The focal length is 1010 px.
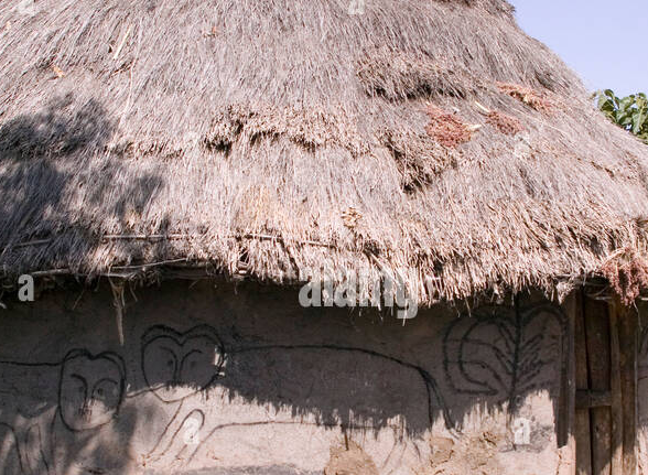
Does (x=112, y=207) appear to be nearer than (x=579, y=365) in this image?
Yes

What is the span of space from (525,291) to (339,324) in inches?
46.0

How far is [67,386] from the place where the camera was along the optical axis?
5731 mm

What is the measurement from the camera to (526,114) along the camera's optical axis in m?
7.00

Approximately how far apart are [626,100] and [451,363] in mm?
7968

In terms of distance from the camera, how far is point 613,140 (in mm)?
7693

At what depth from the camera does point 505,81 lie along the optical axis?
7.35 m

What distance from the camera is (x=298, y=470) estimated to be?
5.60 metres

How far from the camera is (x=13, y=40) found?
7.39 m

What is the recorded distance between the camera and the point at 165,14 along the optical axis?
23.2ft

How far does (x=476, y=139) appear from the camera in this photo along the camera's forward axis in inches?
253

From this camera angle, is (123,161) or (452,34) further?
(452,34)

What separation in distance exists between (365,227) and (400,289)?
40 cm

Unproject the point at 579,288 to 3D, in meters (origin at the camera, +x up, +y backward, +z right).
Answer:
(-0.32, -6.30, 1.61)

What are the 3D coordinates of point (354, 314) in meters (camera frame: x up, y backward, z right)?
(-0.44, -5.76, 0.18)

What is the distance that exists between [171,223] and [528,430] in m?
2.46

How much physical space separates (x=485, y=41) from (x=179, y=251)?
11.0ft

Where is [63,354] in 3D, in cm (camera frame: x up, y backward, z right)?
(-67, -578, -149)

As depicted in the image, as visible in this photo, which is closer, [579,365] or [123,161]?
[123,161]

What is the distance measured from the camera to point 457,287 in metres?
5.60

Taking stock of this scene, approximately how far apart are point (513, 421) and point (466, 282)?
995 mm
